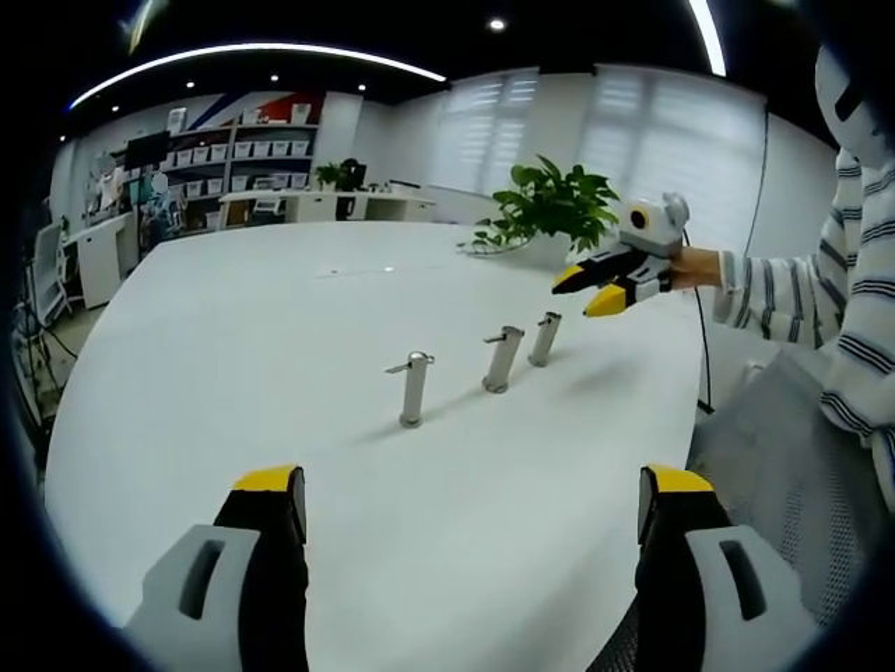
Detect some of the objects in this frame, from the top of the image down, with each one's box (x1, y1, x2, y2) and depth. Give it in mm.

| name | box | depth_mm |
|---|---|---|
| white window blind | [429, 71, 537, 195] | 2948 |
| white storage box | [253, 141, 271, 157] | 2918 |
| white storage box | [271, 141, 291, 157] | 3138 |
| green potted plant | [473, 155, 620, 270] | 782 |
| white desk | [220, 189, 436, 228] | 2233 |
| silver metal cylinder | [529, 312, 562, 367] | 330 |
| silver metal cylinder | [482, 326, 524, 393] | 266 |
| silver metal cylinder | [386, 351, 435, 428] | 199 |

